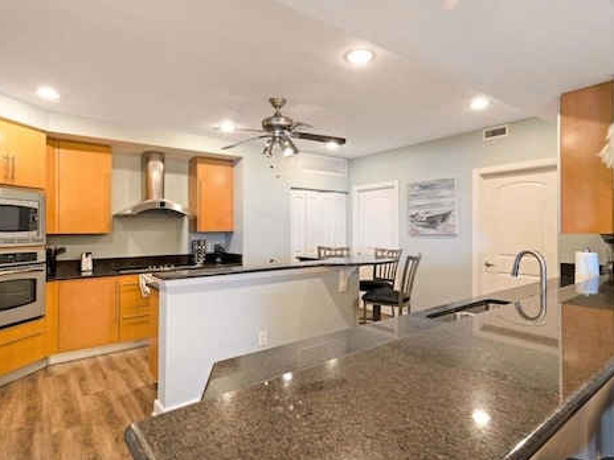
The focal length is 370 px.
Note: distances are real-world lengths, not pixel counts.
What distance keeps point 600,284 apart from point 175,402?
2.59 metres

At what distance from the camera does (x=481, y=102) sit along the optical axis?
327cm

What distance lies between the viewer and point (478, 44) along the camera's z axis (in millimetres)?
1762

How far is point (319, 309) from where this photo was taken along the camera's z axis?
322 centimetres

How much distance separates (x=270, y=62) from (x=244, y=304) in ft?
5.57

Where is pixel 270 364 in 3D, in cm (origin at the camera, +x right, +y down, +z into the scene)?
(-12, 44, 121)

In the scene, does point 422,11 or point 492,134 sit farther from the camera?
point 492,134

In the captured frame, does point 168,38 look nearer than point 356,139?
Yes

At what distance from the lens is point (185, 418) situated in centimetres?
57

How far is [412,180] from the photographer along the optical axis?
15.9 ft

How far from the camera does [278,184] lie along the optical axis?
502 cm

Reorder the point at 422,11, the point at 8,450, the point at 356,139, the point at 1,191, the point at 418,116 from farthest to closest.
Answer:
the point at 356,139
the point at 418,116
the point at 1,191
the point at 8,450
the point at 422,11

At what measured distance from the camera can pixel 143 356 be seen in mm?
3822

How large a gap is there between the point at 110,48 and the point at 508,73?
234cm

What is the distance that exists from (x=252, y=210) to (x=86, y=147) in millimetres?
1893

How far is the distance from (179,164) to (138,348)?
88.2 inches

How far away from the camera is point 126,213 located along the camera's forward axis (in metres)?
4.19

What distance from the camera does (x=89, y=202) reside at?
12.8 feet

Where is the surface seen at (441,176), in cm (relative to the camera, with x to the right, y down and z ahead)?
(162, -64, 451)

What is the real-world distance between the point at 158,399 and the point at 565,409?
2568 millimetres

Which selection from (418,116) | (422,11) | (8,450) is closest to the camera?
(422,11)

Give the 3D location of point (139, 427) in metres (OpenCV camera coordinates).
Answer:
(-0.24, 0.29, 0.55)

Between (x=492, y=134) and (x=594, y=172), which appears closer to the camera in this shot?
(x=594, y=172)
